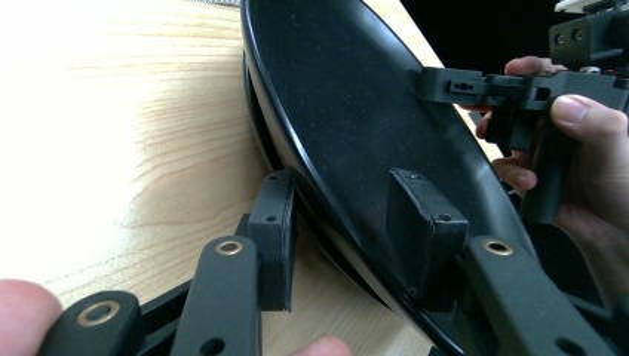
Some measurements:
[INFO] the top plate at (349, 111) distance from viewpoint: 18.3 centimetres
[INFO] depth of the spot at (294, 313): 13.4 centimetres
[INFO] the spot at (101, 134) observed depth: 11.4 centimetres
[INFO] the spot at (505, 209) distance from lens: 22.2 centimetres
[INFO] Distance (the spot at (226, 143), the top plate at (349, 111)): 7.3 centimetres
[INFO] depth of the spot at (226, 143): 14.9 centimetres
[INFO] d(the spot at (101, 134), the spot at (175, 21)): 8.0 centimetres
[INFO] greater camera distance (the spot at (595, 76), the spot at (328, 292)): The spot at (595, 76)
